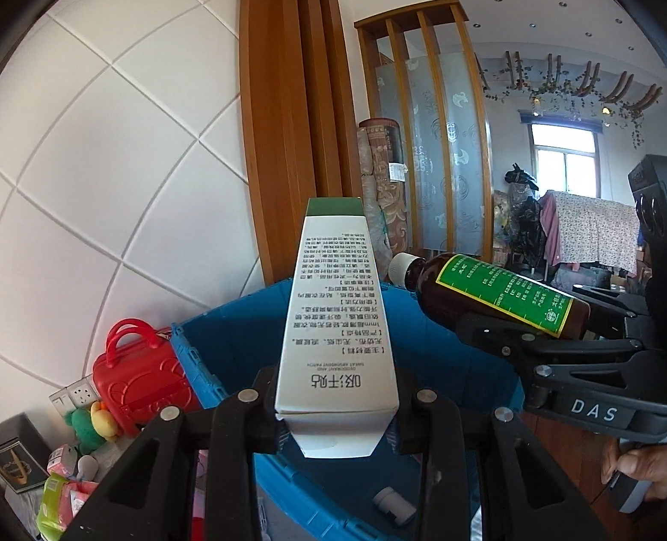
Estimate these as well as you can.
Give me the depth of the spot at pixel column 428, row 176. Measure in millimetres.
Close to 1345 mm.
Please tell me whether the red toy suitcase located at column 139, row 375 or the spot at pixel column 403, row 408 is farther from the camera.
The red toy suitcase located at column 139, row 375 is the farther one.
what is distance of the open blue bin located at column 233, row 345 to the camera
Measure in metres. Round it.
It's 0.56 m away.
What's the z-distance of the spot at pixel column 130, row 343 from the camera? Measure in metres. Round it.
About 0.50 m.
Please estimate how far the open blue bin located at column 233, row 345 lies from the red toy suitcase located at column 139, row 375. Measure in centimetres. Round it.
That's roughly 25 cm.
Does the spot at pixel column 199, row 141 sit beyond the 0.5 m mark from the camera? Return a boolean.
True
